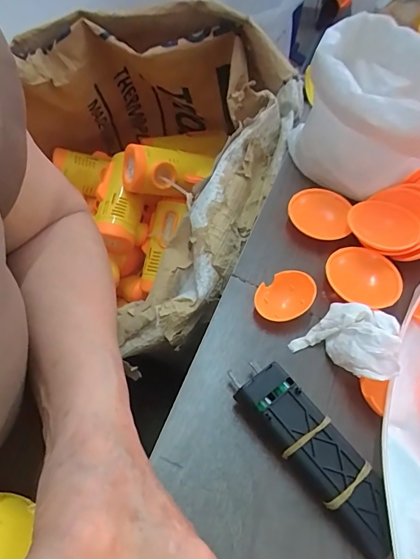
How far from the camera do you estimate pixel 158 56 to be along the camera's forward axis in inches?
18.77

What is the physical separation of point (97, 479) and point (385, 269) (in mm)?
248

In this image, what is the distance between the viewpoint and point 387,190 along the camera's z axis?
1.062 ft

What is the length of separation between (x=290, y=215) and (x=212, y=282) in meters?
0.083

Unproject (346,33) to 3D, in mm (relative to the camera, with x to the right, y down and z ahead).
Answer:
(112, -202, 336)

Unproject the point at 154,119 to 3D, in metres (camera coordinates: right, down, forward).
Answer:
(-0.091, -0.263, 0.665)

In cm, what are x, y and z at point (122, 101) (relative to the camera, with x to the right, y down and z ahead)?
(-12.8, -26.0, 59.5)

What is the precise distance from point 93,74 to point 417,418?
0.534m

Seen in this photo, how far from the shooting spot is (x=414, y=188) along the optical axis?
316 millimetres

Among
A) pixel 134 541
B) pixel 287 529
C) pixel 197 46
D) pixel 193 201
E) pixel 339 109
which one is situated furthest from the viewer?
pixel 197 46

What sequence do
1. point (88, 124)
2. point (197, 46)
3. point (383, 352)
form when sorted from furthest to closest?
point (88, 124) > point (197, 46) > point (383, 352)

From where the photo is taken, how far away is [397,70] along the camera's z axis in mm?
360

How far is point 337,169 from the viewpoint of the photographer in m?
0.338

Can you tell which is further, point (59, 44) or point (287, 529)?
point (59, 44)

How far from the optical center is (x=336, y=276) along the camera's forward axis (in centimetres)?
28.9

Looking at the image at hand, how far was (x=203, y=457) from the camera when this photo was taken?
0.735 feet

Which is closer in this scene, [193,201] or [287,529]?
[287,529]

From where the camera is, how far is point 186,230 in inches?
14.21

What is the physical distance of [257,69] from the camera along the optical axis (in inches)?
18.64

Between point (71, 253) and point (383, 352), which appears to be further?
point (71, 253)

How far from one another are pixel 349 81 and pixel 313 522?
0.293 meters

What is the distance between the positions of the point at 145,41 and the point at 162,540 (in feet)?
1.663

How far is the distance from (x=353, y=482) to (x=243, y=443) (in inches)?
2.53
